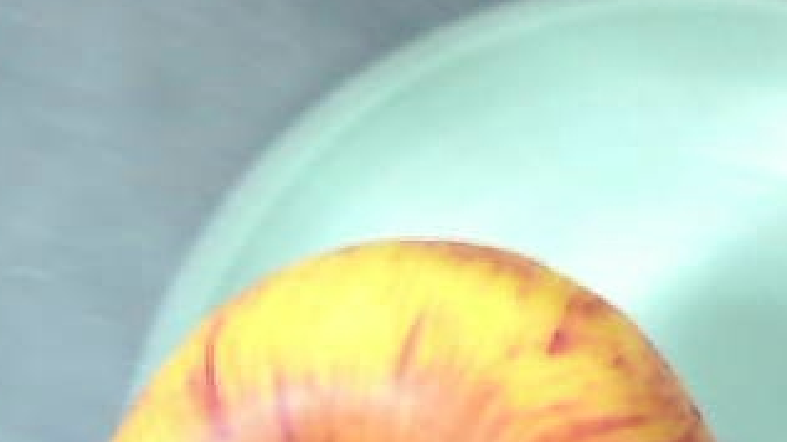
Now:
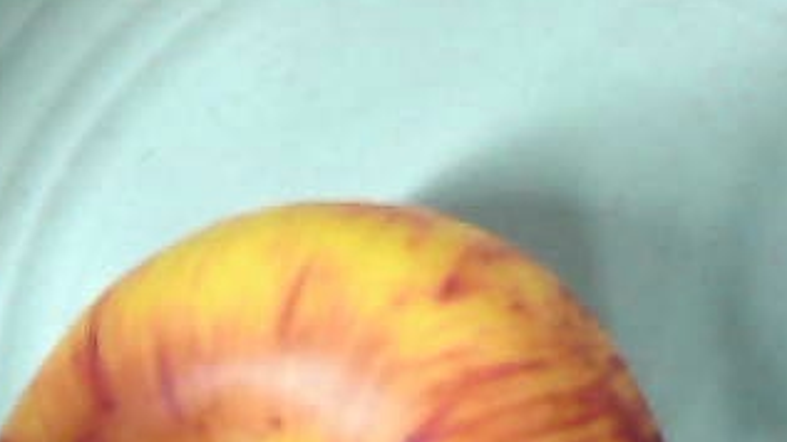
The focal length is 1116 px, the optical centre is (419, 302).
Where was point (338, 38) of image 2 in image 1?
[536, 213]
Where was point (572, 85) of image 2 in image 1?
[695, 250]
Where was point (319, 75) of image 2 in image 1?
[522, 236]
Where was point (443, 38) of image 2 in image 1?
[608, 215]
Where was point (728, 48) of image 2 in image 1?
out of view
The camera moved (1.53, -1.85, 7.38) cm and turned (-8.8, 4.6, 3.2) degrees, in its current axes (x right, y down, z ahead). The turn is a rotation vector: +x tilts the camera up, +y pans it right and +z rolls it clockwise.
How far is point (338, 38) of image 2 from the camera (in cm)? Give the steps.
Same point in image 1: (536, 213)
Lens distortion: small
Without the rotation = (536, 213) rotated by (8.8, -4.6, -3.2) degrees = (438, 34)
Disparity in x = 438 − 338 = 100 px
Pixels from centre = 438 − 419 = 19 px
Depth = (focal length × move right − pixels from centre × move ahead) ÷ disparity = (1116 × 1.53 − 19 × 7.38) ÷ 100 = (1707.48 − 140.22) ÷ 100 = 1567.26 ÷ 100 = 15.7 cm
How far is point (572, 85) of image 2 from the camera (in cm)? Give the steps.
Same point in image 1: (695, 250)
Lens distortion: small
Without the rotation = (695, 250) rotated by (8.8, -4.6, -3.2) degrees = (598, 65)
Disparity in x = 598 − 572 = 26 px
Pixels from centre = 598 − 419 = 179 px
Depth = (focal length × move right − pixels from centre × move ahead) ÷ disparity = (1116 × 1.53 − 179 × 7.38) ÷ 26 = (1707.48 − 1321.02) ÷ 26 = 386.46 ÷ 26 = 14.9 cm
